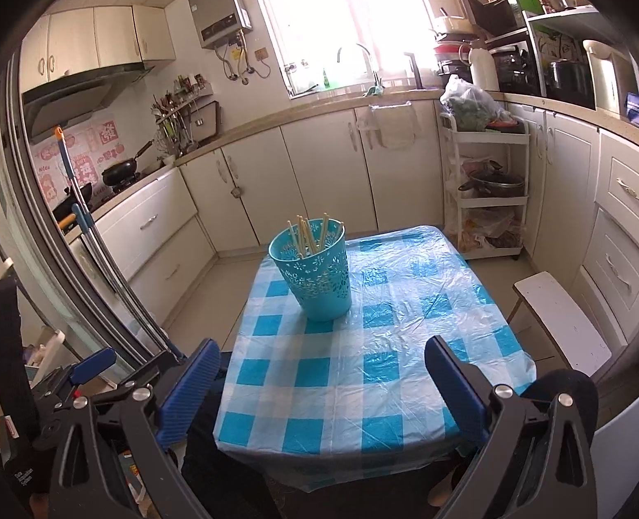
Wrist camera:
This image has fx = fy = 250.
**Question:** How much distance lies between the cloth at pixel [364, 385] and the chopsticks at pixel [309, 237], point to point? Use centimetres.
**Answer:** 27.1 cm

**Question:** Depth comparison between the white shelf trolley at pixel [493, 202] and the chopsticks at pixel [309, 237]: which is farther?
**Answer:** the white shelf trolley

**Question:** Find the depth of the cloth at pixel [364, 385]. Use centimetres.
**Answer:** 33.3 cm

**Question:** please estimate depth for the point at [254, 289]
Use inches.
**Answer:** 23.7 in

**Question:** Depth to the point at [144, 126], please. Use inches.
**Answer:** 59.0 in

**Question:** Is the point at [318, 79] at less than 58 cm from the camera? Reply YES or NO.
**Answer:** NO

